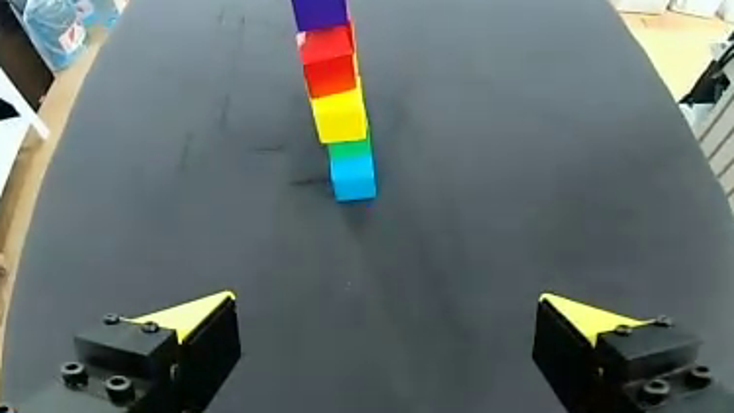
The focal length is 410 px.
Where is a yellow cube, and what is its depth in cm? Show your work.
Location: (337, 112)
Edge pixels: (316, 120), (364, 110)
Apparent size = sqrt((364 - 316)^2 + (120 - 110)^2) = 49 px
Physical size: about 3.0 cm
Depth = focal length * physical size / apparent size = 410 * 3.0 / 49 = 25.1 cm
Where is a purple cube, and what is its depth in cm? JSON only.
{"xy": [320, 2], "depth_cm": 22.0}
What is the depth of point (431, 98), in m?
0.371
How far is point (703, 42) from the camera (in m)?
1.606
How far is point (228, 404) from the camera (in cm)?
22.1
